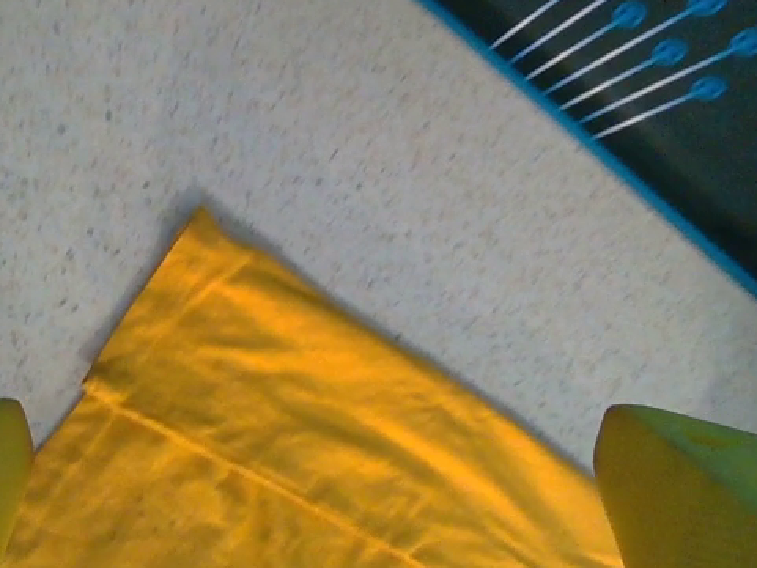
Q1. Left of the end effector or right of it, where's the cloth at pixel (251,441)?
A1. Pretty sure it's left.

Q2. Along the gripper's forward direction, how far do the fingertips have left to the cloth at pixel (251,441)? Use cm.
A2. Around 16.9 cm to go.

